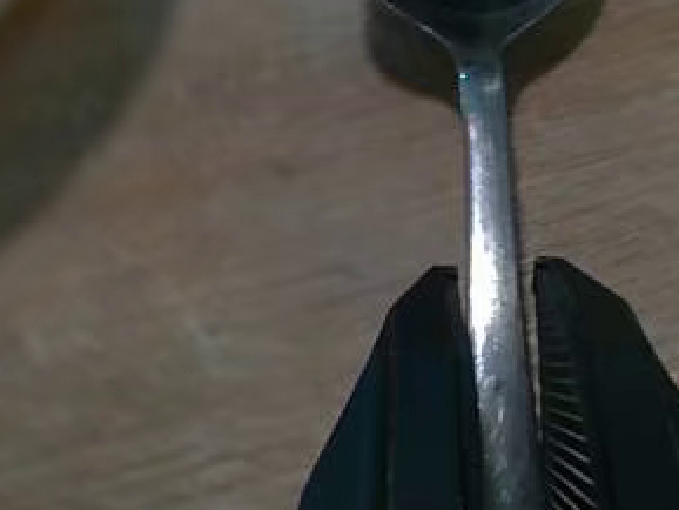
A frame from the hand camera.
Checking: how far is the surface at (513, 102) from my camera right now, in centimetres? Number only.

12.6

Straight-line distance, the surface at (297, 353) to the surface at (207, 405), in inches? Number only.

0.5

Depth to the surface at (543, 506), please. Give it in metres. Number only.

0.085

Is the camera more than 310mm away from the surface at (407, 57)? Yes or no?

no

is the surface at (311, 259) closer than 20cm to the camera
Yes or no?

yes

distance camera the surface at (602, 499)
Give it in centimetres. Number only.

7.2

